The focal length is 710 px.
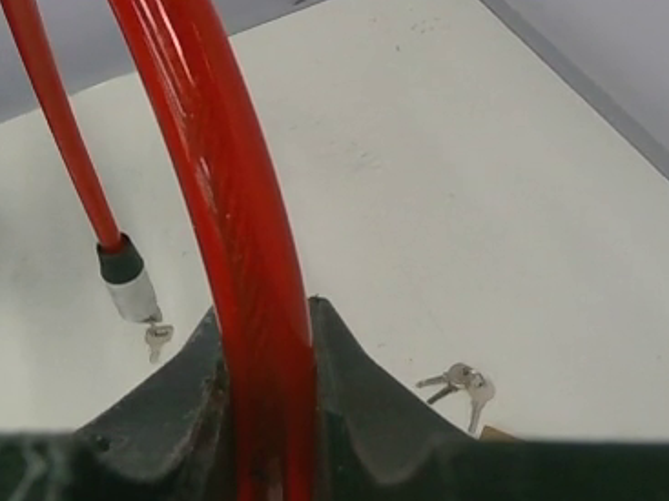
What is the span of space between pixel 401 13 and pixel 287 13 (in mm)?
149

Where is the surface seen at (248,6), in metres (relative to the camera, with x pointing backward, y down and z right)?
(-0.930, -0.326, -0.115)

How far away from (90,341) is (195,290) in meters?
0.103

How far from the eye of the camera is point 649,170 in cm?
66.9

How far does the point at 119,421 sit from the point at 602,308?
22.25 inches

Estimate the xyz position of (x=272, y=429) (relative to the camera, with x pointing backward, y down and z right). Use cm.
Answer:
(-10.5, 2.6, -0.9)

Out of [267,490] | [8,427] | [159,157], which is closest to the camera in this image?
[267,490]

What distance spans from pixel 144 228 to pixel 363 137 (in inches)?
9.44

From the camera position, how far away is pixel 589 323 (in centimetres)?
58.4

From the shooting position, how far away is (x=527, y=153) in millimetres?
694

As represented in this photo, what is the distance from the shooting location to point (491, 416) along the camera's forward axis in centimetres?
54.7

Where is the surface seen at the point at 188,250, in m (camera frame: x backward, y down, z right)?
(-0.668, 0.000, -0.139)

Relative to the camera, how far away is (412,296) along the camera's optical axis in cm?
61.4

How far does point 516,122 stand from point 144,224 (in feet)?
1.262

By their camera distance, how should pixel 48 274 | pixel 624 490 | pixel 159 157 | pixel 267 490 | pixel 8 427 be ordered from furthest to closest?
pixel 159 157 → pixel 48 274 → pixel 8 427 → pixel 267 490 → pixel 624 490

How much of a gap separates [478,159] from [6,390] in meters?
0.483

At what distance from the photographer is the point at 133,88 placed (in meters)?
0.817

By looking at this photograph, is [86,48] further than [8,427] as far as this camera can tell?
Yes

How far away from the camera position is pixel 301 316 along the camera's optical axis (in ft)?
0.335

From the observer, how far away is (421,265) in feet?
2.075

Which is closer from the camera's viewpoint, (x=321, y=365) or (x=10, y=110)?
(x=321, y=365)

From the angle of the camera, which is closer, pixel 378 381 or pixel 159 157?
pixel 378 381

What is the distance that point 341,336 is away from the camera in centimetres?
11.6
